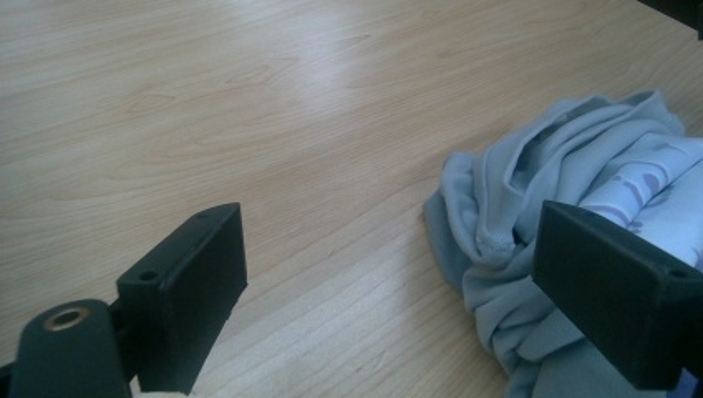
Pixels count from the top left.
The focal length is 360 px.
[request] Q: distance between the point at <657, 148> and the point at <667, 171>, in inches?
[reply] Best guess: 0.7 in.
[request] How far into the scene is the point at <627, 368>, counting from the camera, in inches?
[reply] It's about 2.7 in away.
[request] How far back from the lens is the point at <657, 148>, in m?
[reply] Its depth is about 0.149 m.
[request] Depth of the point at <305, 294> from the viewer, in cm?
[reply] 18.3 cm from the camera.
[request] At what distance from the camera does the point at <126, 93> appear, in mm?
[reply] It's 252 mm away.
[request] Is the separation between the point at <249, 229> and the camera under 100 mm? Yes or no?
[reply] no
